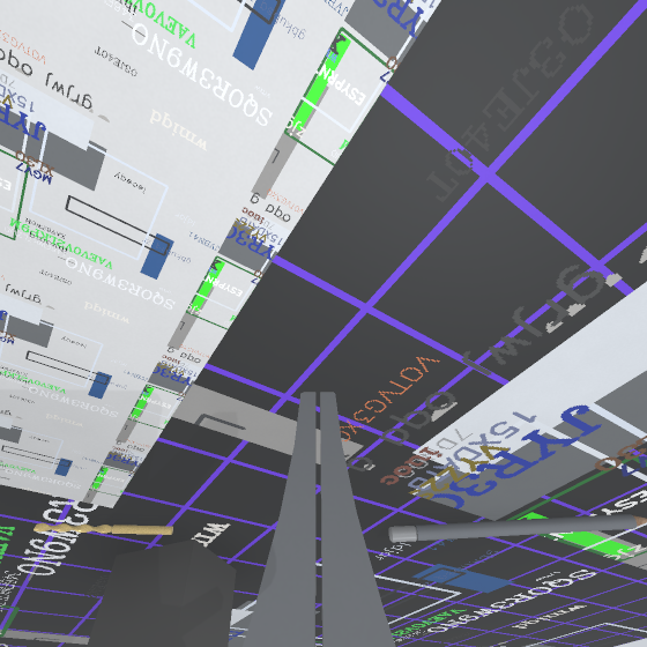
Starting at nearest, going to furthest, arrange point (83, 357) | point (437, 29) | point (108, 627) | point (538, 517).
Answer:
point (437, 29), point (83, 357), point (108, 627), point (538, 517)

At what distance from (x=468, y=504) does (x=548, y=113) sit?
187 mm

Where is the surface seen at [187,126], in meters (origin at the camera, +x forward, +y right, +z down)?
(0.087, -0.030, -0.043)

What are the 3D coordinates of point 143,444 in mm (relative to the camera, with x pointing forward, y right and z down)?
(160, -73, 49)

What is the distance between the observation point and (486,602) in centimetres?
31.8

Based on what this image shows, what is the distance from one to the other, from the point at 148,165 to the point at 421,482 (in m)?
0.174

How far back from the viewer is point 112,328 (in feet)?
0.400

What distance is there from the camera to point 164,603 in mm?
198

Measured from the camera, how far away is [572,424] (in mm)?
167

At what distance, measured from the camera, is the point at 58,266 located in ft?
0.353

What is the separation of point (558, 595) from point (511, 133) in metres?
0.373

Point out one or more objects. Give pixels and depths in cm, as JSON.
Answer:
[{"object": "cube", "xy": [166, 599], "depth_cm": 19.9}, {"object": "pen", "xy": [514, 527], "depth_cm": 21.7}]

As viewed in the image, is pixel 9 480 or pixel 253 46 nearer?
pixel 253 46

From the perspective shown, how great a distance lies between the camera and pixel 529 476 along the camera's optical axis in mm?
193

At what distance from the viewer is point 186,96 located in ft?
0.274

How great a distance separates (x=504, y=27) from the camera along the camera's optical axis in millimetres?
79

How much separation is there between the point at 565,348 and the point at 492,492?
0.101 metres

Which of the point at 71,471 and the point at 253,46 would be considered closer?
the point at 253,46
